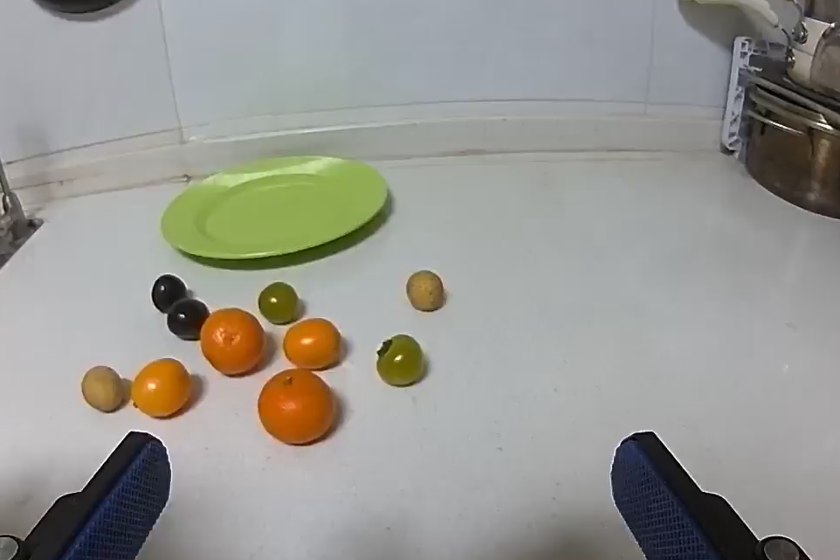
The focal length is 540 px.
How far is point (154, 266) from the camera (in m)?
0.444
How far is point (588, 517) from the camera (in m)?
0.223
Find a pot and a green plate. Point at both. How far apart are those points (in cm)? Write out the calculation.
Pot: pixel (822, 169), depth ≈ 44.6 cm
Green plate: pixel (269, 208), depth ≈ 51.8 cm
Gap across the image ≈ 60.0 cm
Depth gap = 51.8 − 44.6 = 7.2 cm
Total distance = √(gap across the image² + depth gap²) = √(60.0² + 7.2²) = 60.4 cm
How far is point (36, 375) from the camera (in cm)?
32.2
